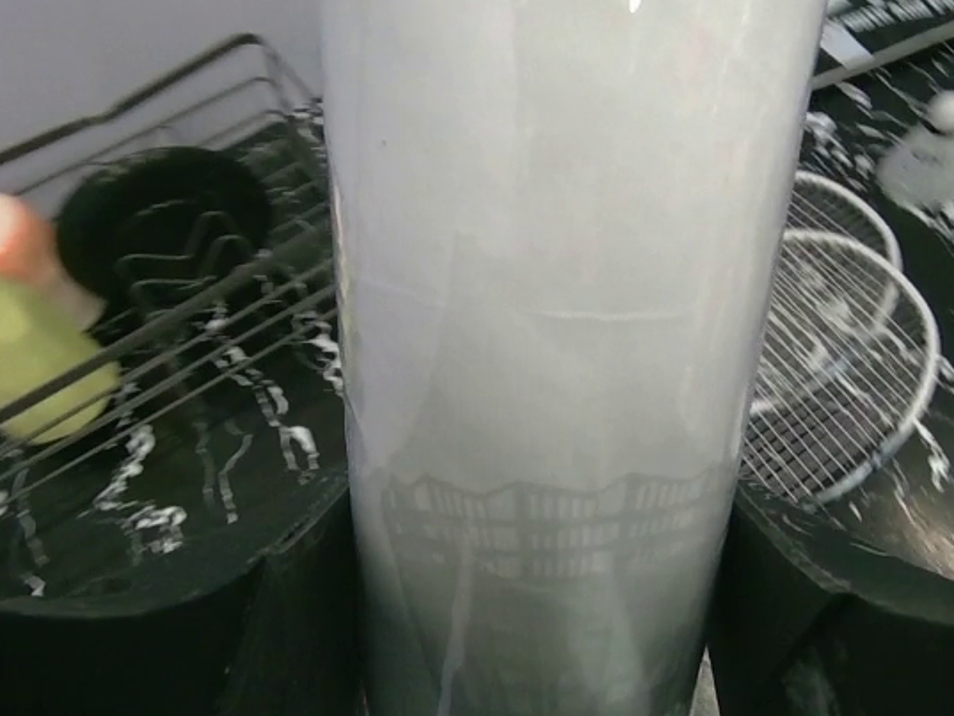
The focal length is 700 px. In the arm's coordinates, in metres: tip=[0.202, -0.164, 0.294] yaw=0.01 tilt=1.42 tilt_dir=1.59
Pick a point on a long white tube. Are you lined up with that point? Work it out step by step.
Long white tube: pixel (565, 118)
Spot straight below the gripper: (537, 464)
Gap right in the image ≈ 0.013 m
Gap up in the image ≈ 0.001 m
Image right, in the arm's axes = (cos(yaw), sin(yaw)) = (cos(0.01), sin(0.01)) = (1.000, 0.010)
Image up, in the arm's axes = (-sin(yaw), cos(yaw)) = (-0.010, 1.000)
Move = gap right × image right + gap up × image up = 0.013 × (1.000, 0.010) + 0.001 × (-0.010, 1.000) = (0.013, 0.001) m
Target = tip + move = (0.202, -0.164) + (0.013, 0.001) = (0.215, -0.163) m
Distance to move = √(0.013² + 0.001²) = 0.013 m
Lined up (within 0.02 m)? 0.013 < 0.02, so yes
